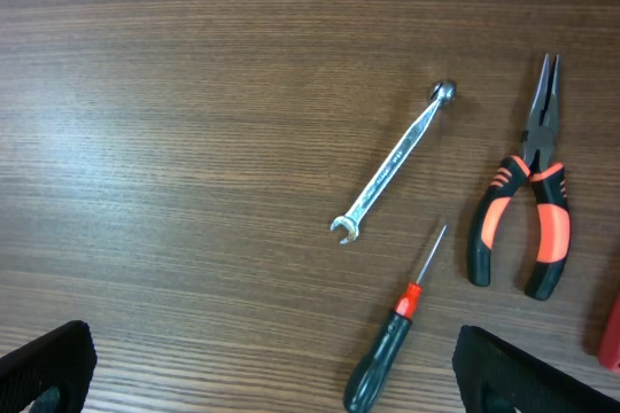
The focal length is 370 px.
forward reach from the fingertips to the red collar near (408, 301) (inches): 5.2
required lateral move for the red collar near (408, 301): right
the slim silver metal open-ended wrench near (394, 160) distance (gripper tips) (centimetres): 19.2
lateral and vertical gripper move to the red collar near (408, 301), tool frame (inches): 3.6 to the right, 3.7 down
